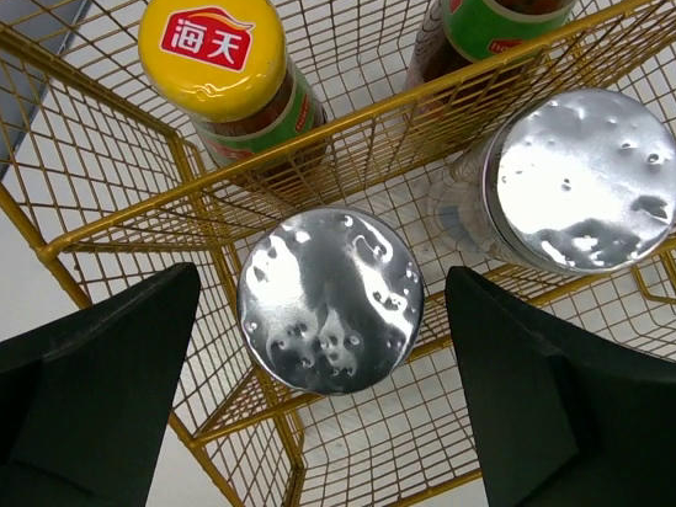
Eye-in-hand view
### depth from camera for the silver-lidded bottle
~0.142 metres

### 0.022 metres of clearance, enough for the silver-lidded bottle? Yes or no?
No

